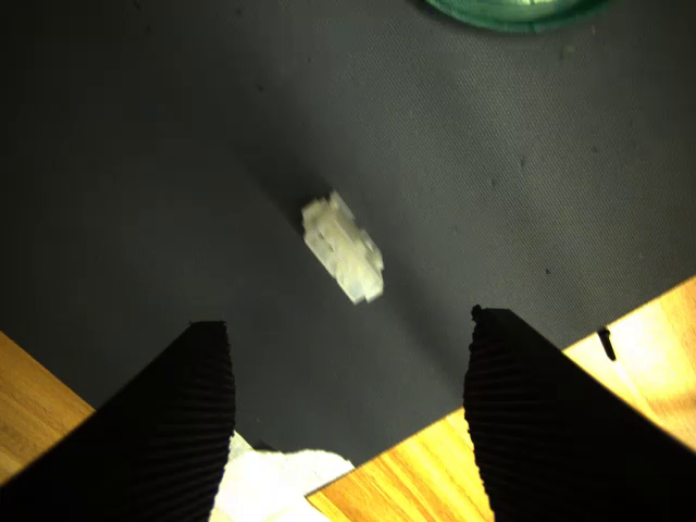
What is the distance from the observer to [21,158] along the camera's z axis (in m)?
0.18

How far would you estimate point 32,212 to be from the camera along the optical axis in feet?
0.61

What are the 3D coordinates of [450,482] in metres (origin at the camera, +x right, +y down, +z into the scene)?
(0.036, 0.079, 0.237)

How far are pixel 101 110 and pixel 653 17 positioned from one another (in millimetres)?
148

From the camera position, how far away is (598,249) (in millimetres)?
203

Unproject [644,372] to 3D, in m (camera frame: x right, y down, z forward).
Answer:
(0.099, 0.037, 0.225)

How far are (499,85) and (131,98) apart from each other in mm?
98

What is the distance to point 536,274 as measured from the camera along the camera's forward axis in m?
0.21

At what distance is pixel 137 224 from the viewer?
0.19 m

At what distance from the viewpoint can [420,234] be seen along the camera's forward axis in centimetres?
19.7

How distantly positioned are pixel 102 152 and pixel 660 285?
0.562 ft

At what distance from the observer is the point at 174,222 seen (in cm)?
19.0

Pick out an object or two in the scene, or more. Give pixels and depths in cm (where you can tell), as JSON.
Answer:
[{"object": "lid", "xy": [511, 12]}, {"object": "terminal", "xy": [343, 248], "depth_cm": 18.4}]

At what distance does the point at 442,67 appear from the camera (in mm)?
177

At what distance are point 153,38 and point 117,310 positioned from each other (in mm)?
80
